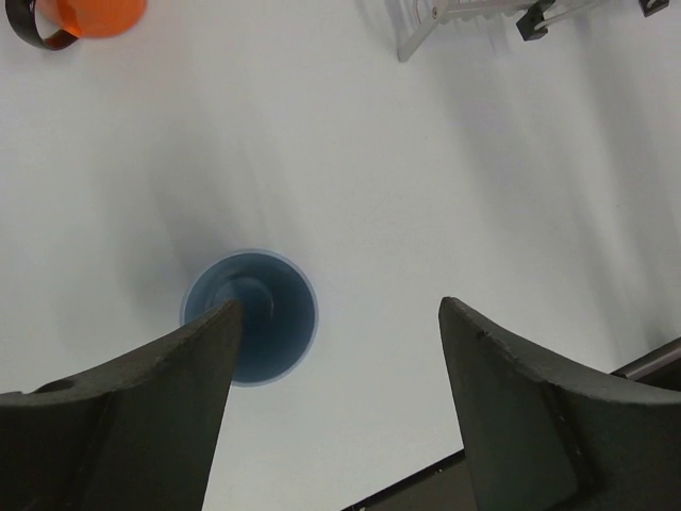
If something is placed just left of the light-blue cup at column 275, row 295 in the picture, is it on the side of the light-blue cup at column 275, row 295 that faces the orange mug at column 79, row 18? -> yes
If the gripper closed right now aiming at the light-blue cup at column 275, row 295, on which side of the light-blue cup at column 275, row 295, from the camera's view, would the gripper close, right or left? -> right
If I tell the robot to shift its gripper rightward in the camera frame, will that help it reach the orange mug at column 79, row 18? -> no
